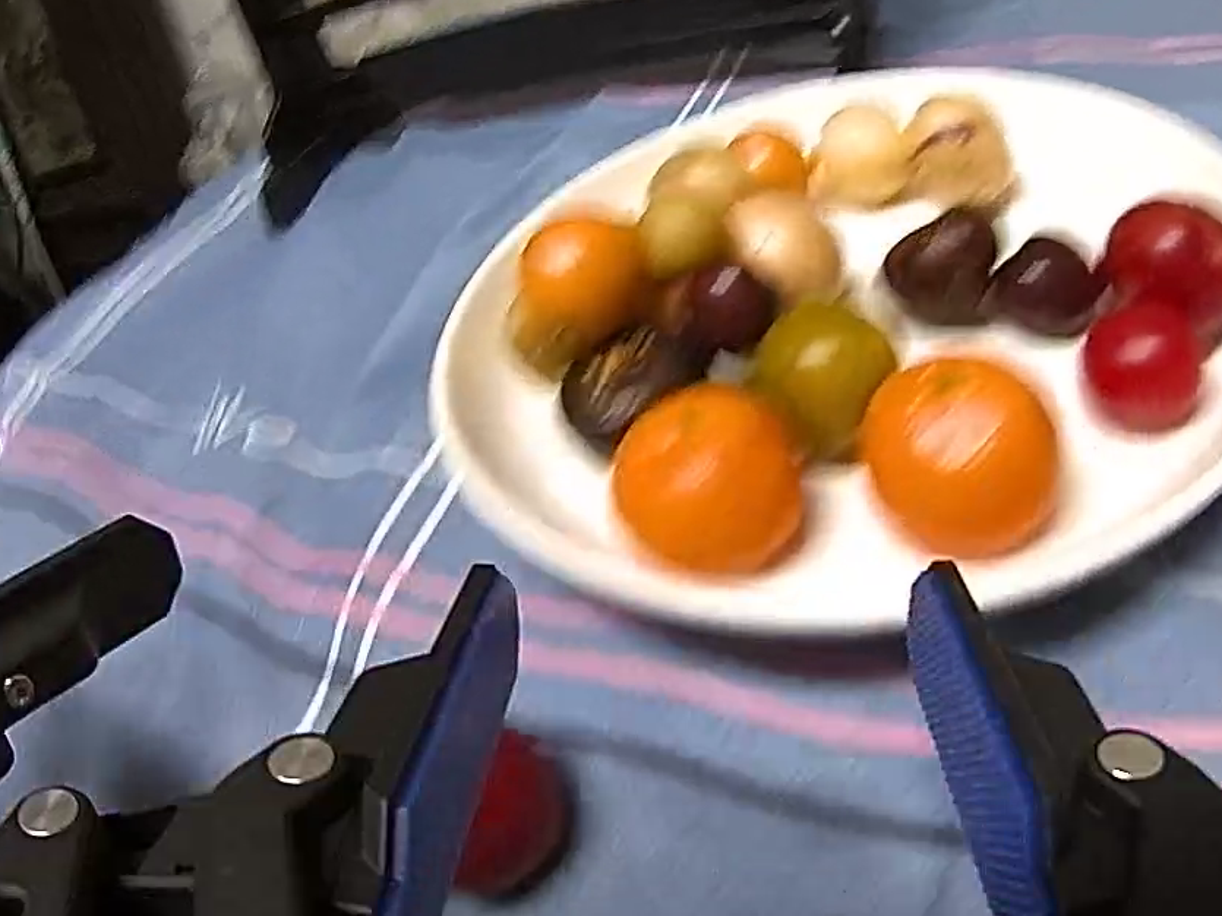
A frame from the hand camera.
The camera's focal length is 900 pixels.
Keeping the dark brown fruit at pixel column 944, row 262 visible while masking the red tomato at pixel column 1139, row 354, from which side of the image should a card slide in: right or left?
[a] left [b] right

b

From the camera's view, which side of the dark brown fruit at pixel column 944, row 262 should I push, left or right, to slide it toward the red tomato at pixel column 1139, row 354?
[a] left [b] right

a

